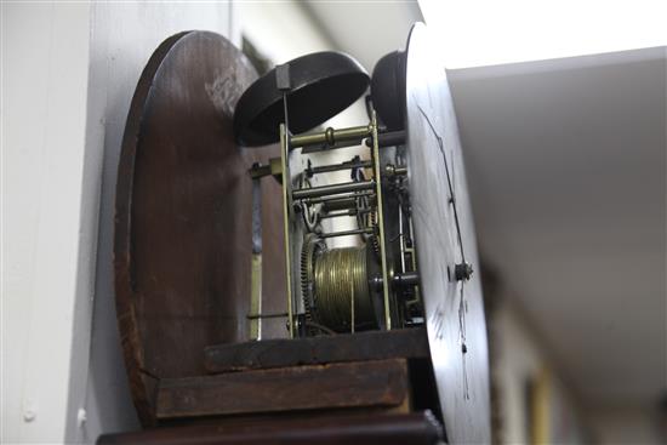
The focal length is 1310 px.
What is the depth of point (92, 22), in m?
0.85
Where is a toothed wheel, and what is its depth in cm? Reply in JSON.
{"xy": [309, 272], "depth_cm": 88.2}
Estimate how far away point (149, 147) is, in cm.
81.9
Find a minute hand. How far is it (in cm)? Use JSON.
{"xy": [449, 180], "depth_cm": 98.7}
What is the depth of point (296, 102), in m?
0.94
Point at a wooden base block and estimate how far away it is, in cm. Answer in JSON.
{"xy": [288, 391], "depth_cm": 77.0}
